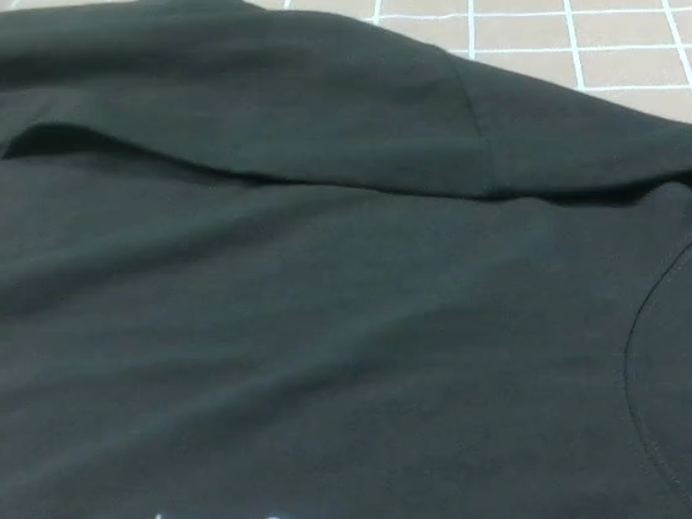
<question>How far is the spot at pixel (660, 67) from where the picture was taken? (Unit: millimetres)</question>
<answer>485 mm</answer>
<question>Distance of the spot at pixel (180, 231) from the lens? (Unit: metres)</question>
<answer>0.414 m</answer>
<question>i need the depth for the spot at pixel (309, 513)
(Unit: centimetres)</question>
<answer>30.3 cm</answer>
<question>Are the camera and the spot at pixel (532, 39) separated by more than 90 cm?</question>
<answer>no</answer>
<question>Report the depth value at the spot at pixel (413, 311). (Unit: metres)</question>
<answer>0.369 m</answer>
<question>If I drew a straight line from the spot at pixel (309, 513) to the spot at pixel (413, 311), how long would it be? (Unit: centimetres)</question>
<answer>9.1 cm</answer>
